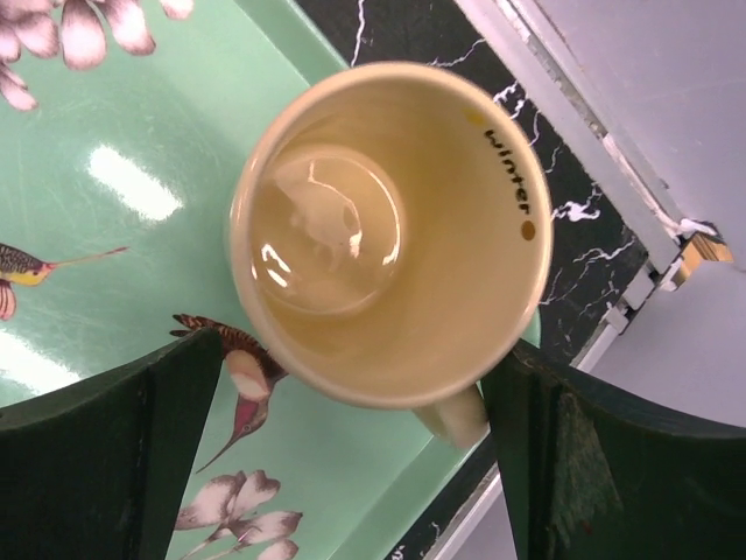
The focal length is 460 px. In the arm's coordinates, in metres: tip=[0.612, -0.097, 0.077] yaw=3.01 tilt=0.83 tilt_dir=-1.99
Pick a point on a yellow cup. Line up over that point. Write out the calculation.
Yellow cup: at (389, 236)
Going straight down, the gripper lands at: (349, 335)
Offset right in the picture ~ 0.031 m
Offset up in the picture ~ 0.033 m
Picture right, in the arm's axes = (cos(yaw), sin(yaw)) = (cos(3.01), sin(3.01)) = (-0.991, 0.131)
Picture up, in the arm's axes = (-sin(yaw), cos(yaw)) = (-0.131, -0.991)
Move = offset right * picture right + offset up * picture up = 0.031 * (-0.991, 0.131) + 0.033 * (-0.131, -0.991) = (-0.035, -0.029) m
Target = tip + move = (0.612, -0.097) + (-0.035, -0.029) = (0.577, -0.126) m
Length of the move = sqrt((-0.035)**2 + (-0.029)**2) = 0.045 m
Lined up before the move (within 0.02 m)? 0.045 >= 0.02, so no
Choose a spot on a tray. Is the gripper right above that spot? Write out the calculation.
Tray: at (125, 151)
Going straight down, the gripper lands at: (349, 335)
Offset right in the picture ~ -0.072 m
Offset up in the picture ~ 0.063 m
Picture right, in the arm's axes = (cos(yaw), sin(yaw)) = (cos(3.01), sin(3.01)) = (-0.991, 0.131)
Picture up, in the arm's axes = (-sin(yaw), cos(yaw)) = (-0.131, -0.991)
Move = offset right * picture right + offset up * picture up = -0.072 * (-0.991, 0.131) + 0.063 * (-0.131, -0.991) = (0.063, -0.072) m
Target = tip + move = (0.612, -0.097) + (0.063, -0.072) = (0.675, -0.169) m
Length of the move = sqrt(0.063**2 + (-0.072)**2) = 0.096 m
Lined up (within 0.02 m)? 0.096 >= 0.02, so no
